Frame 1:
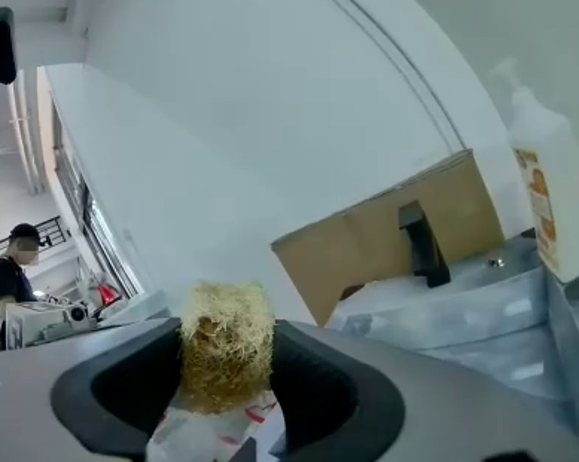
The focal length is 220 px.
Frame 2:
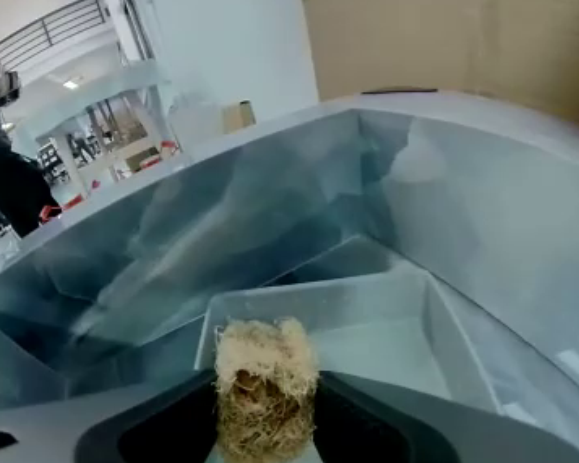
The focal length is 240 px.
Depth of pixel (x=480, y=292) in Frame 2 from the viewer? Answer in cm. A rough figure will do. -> 16 centimeters
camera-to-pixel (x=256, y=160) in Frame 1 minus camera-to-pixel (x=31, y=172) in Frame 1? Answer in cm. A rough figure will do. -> -263 centimeters
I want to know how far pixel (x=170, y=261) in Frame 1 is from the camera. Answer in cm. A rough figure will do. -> 130 centimeters
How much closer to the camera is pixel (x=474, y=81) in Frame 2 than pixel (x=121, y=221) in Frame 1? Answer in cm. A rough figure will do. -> 134 centimeters
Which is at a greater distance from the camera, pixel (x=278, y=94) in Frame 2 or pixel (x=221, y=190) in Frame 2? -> Pixel (x=278, y=94) in Frame 2
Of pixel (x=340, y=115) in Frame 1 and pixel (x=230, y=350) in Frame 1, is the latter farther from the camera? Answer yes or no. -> No
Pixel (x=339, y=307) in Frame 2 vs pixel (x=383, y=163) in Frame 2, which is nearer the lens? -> Pixel (x=339, y=307) in Frame 2
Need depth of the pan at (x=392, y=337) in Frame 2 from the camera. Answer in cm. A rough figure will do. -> 16 centimeters
